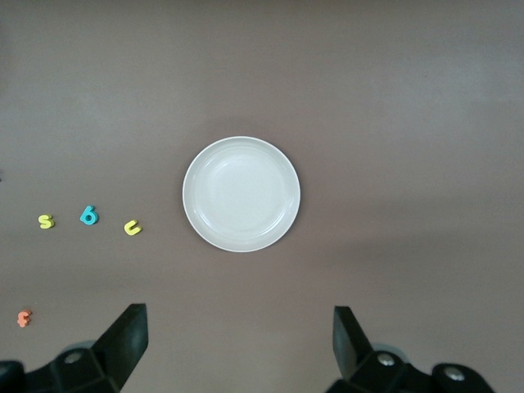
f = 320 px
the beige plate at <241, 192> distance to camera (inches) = 22
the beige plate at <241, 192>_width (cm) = 20
